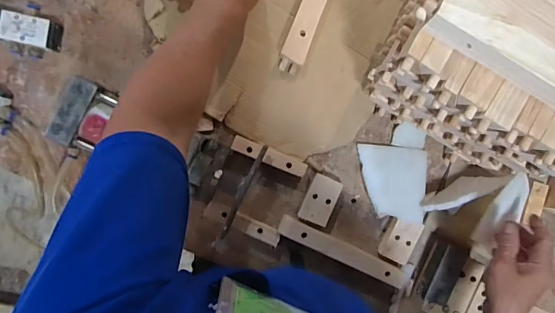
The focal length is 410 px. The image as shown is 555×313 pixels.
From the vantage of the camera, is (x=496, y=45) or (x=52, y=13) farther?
(x=52, y=13)

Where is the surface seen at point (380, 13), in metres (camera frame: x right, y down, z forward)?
(0.178, -0.241, 0.698)

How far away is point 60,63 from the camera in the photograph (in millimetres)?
689

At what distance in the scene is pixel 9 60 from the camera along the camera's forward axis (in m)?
0.698

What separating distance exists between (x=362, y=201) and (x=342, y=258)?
10.5 centimetres

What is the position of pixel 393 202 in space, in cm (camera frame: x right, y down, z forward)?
(19.6, 7.7, 66.5)

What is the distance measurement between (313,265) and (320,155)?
0.625 ft

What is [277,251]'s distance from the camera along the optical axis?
27.30 inches

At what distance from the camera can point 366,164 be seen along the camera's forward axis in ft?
2.205

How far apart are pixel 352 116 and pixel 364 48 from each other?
115 millimetres

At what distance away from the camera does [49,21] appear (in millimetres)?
671

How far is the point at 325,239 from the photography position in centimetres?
65.3

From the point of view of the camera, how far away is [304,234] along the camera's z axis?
64.6cm

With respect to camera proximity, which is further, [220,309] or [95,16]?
[95,16]

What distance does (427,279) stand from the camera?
2.138ft

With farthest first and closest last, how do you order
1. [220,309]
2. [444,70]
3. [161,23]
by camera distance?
1. [161,23]
2. [444,70]
3. [220,309]

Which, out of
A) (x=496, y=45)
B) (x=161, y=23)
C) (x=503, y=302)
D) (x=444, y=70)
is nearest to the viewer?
(x=496, y=45)

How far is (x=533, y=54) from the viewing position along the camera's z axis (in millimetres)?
373

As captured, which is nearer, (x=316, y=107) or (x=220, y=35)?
(x=220, y=35)

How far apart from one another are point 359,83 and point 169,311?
0.519m

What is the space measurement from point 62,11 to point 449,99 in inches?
23.44

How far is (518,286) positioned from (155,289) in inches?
17.53

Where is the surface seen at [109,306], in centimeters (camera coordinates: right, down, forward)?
(-9.5, 8.7, 24.6)
